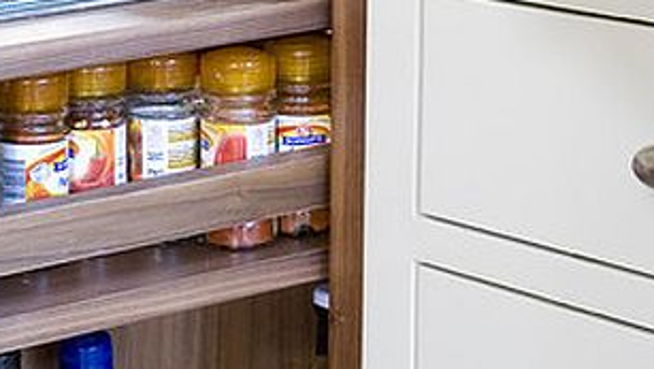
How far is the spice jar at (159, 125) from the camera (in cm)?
135.2
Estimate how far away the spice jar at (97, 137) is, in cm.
133.2
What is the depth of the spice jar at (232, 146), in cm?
138.2
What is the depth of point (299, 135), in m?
1.404
